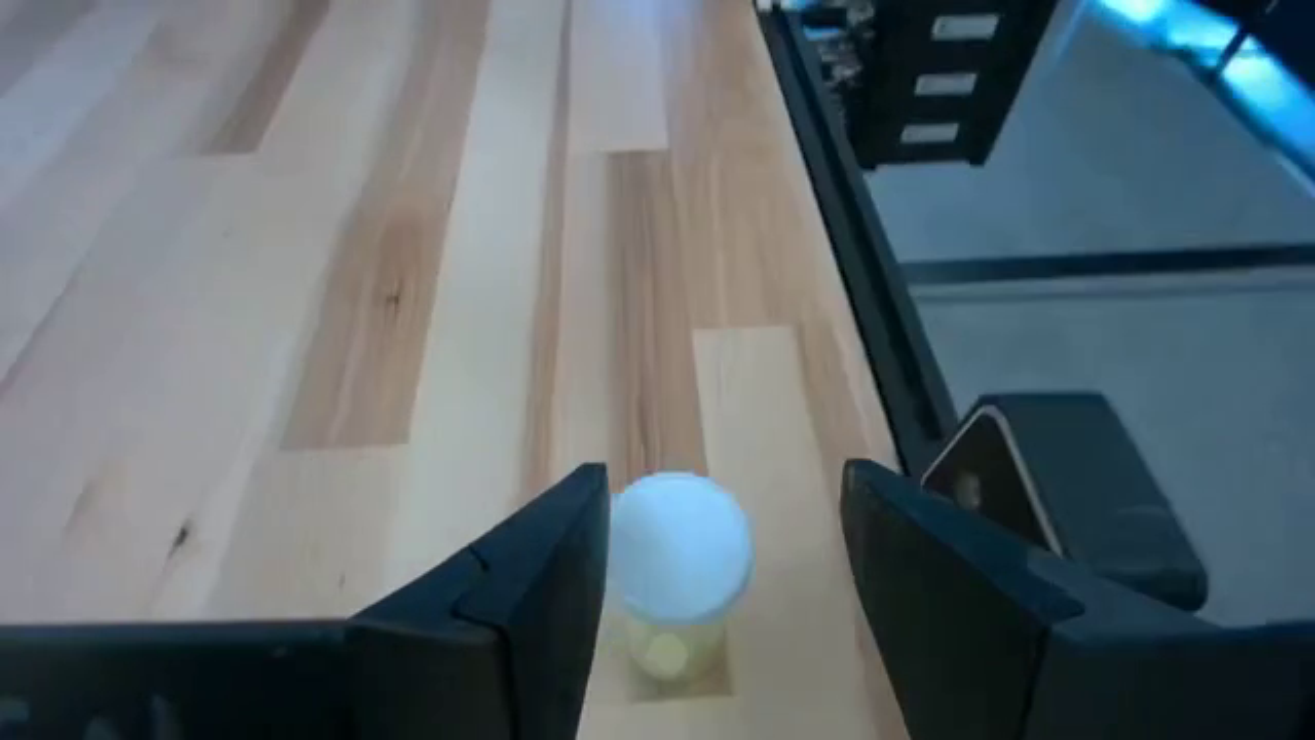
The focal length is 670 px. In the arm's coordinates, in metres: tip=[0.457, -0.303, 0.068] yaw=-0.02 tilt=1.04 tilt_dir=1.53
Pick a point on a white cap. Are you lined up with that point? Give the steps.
White cap: pixel (683, 541)
Going straight down, the gripper lands at: (722, 511)
Error right in the image: about -0.007 m
Error up in the image: about -0.005 m
Image right, in the arm's axes = (cos(yaw), sin(yaw)) = (cos(-0.02), sin(-0.02)) = (1.000, -0.020)
Image up, in the arm's axes = (-sin(yaw), cos(yaw)) = (0.020, 1.000)
Move = error right * image right + error up * image up = -0.007 * (1.000, -0.020) + (-0.005) * (0.020, 1.000) = (-0.007, -0.005) m
Goal = tip + move = (0.457, -0.303) + (-0.007, -0.005) = (0.450, -0.308) m
Length of the move = sqrt((-0.007)^2 + (-0.005)^2) = 0.009 m
Lined up (within 0.02 m)? 0.009 < 0.02, so yes
